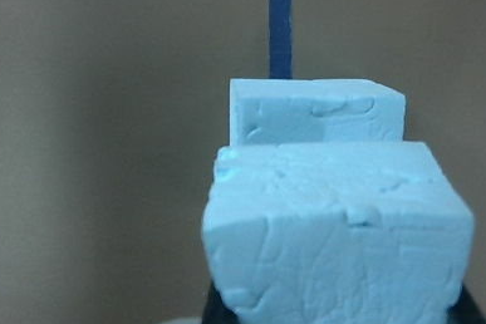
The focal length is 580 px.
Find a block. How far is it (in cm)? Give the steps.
Position in the image: (273, 112)
Edges: (230, 112), (403, 112)
Size in pixels = 403 − 230 = 173 px
True size ≈ 6.0 cm
Distance from the camera = focal length × true size ÷ size in pixels = 580 × 6.0 ÷ 173 = 20.1 cm
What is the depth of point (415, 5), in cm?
25.8
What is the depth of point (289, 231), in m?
0.122
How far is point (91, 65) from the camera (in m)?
0.250
